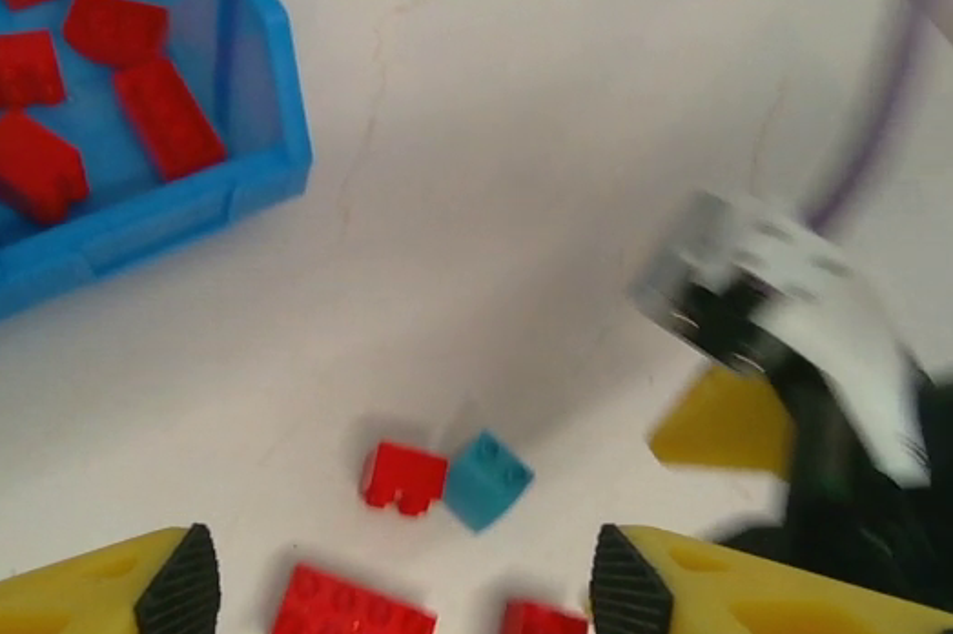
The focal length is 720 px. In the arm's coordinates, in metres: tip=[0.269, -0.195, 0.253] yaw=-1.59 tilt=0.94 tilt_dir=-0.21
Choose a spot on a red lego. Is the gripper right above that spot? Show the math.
Red lego: pixel (338, 620)
Going straight down, the gripper lands at: (270, 626)
Error right in the image ≈ 0.028 m
Error up in the image ≈ 0.003 m
Image right, in the arm's axes = (cos(yaw), sin(yaw)) = (cos(-1.59), sin(-1.59)) = (-0.019, -1.000)
Image up, in the arm's axes = (-sin(yaw), cos(yaw)) = (1.000, -0.019)
Move = error right · image right + error up · image up = 0.028 · (-0.019, -1.000) + 0.003 · (1.000, -0.019) = (0.002, -0.028) m
Target = tip + move = (0.269, -0.195) + (0.002, -0.028) = (0.271, -0.223) m
Length of the move = √(0.002² + (-0.028)²) = 0.028 m
Lined up (within 0.02 m)? 0.028 ≥ 0.02, so no
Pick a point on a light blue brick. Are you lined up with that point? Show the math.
Light blue brick: pixel (487, 480)
Going straight down, the gripper lands at: (270, 626)
Error right in the image ≈ 0.091 m
Error up in the image ≈ 0.060 m
Image right, in the arm's axes = (cos(yaw), sin(yaw)) = (cos(-1.59), sin(-1.59)) = (-0.019, -1.000)
Image up, in the arm's axes = (-sin(yaw), cos(yaw)) = (1.000, -0.019)
Move = error right · image right + error up · image up = 0.091 · (-0.019, -1.000) + 0.060 · (1.000, -0.019) = (0.058, -0.092) m
Target = tip + move = (0.269, -0.195) + (0.058, -0.092) = (0.327, -0.287) m
Length of the move = √(0.058² + (-0.092)²) = 0.109 m
Lined up (within 0.02 m)? 0.109 ≥ 0.02, so no
